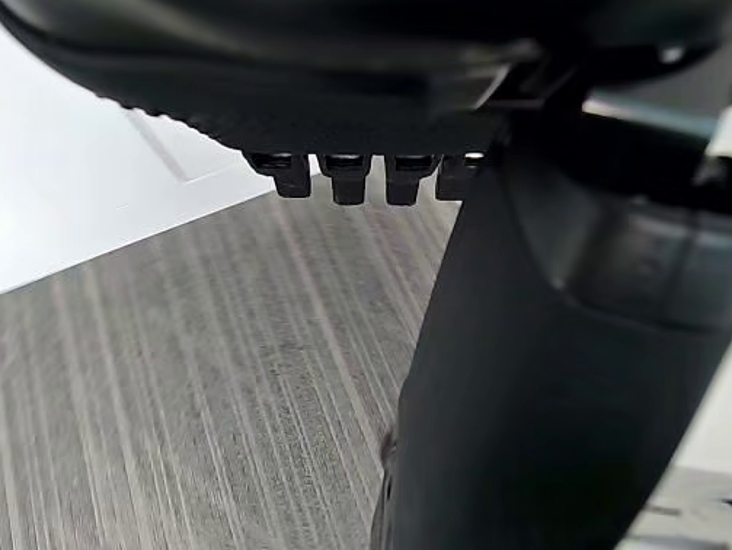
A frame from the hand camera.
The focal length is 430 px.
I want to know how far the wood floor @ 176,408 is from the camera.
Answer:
57.9 centimeters.
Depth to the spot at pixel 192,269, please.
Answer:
66.1 centimeters.
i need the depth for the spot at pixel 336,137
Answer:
6.8 centimeters.
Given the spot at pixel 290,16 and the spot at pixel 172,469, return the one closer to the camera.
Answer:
The spot at pixel 290,16.
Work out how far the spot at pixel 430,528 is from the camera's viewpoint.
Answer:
6.6 centimeters.
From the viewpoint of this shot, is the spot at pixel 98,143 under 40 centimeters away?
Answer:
Nope.
